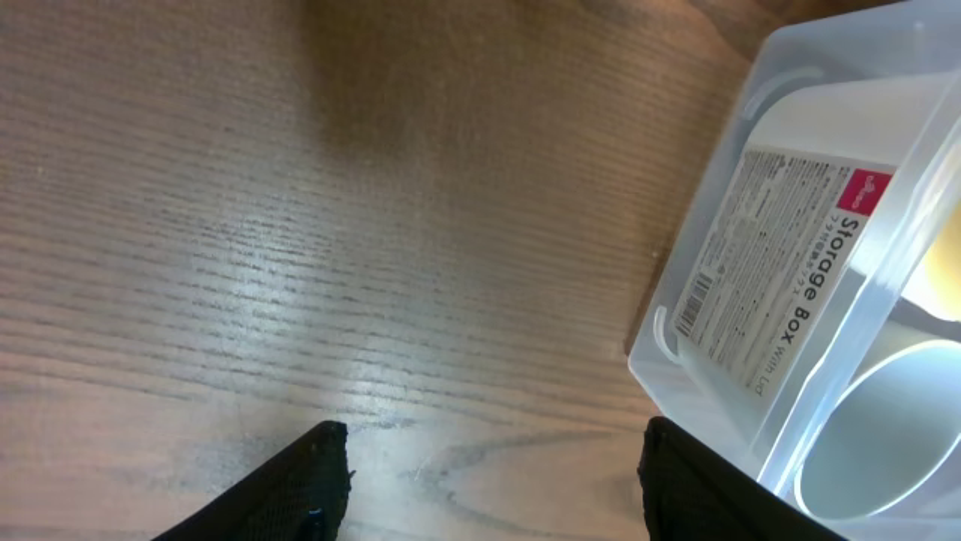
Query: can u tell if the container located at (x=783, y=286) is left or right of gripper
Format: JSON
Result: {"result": "right"}
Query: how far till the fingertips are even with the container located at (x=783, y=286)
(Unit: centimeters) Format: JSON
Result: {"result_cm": 7.2}
